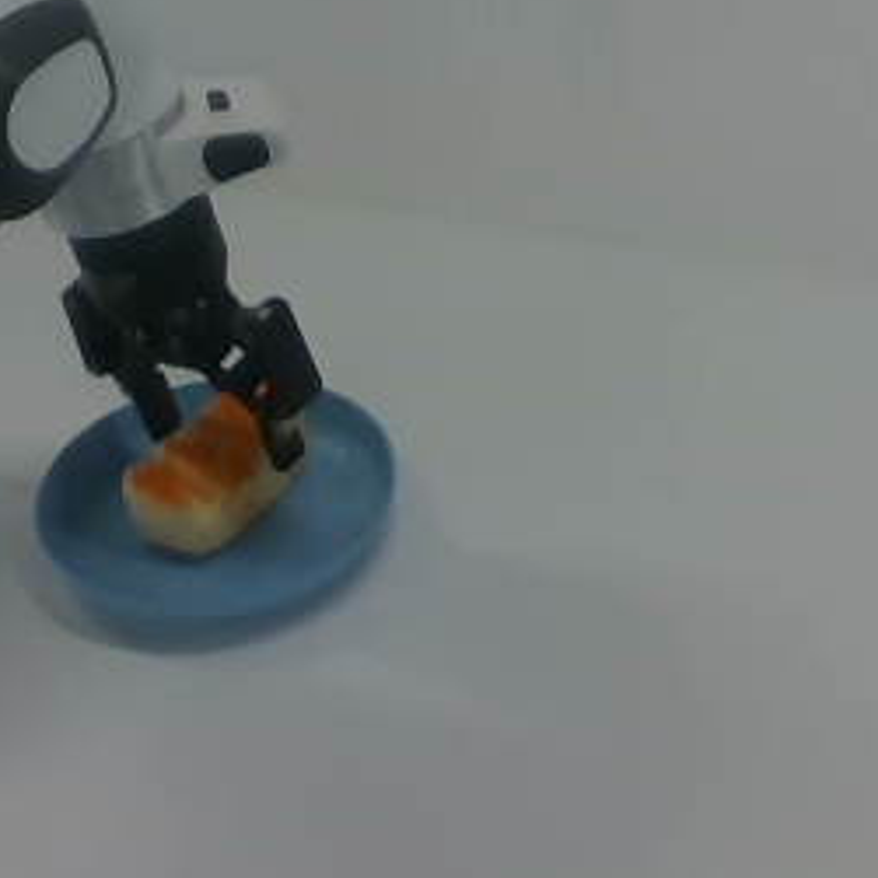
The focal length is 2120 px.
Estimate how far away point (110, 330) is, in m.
1.156
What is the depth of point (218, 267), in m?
1.073
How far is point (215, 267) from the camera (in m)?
1.070
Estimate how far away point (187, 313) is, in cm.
108.0
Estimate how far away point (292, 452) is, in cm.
111.1
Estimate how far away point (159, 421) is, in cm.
117.1
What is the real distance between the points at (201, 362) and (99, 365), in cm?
9.0
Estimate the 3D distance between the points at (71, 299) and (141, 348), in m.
0.053
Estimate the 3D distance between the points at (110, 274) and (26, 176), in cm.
13.7
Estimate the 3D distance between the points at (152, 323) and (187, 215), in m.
0.081
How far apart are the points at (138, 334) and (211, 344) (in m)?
0.043
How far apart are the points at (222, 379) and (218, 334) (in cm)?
2.6
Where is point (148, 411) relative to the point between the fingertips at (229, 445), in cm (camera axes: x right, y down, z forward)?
-4.4, -1.9, 0.7
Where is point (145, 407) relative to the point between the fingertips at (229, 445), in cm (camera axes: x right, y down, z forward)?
-4.6, -2.1, 0.5
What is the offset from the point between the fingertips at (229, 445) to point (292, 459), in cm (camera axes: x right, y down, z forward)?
3.4, 0.5, -4.2
